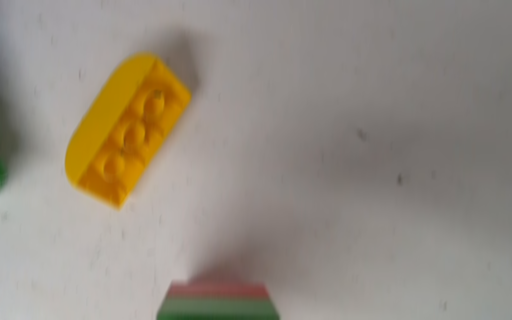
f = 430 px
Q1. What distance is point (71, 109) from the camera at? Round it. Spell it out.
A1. Twenty-one centimetres

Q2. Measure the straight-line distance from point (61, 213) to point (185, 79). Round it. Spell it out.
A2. Nine centimetres

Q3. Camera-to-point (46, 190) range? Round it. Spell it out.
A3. Twenty-one centimetres

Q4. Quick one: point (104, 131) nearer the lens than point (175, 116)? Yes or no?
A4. Yes

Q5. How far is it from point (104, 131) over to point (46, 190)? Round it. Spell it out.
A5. Six centimetres

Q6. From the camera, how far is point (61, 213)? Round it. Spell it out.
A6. Twenty-one centimetres

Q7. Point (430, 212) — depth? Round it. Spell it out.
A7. Twenty-three centimetres

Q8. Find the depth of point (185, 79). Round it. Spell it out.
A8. Twenty-two centimetres

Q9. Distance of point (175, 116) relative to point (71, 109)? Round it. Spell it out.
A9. Six centimetres

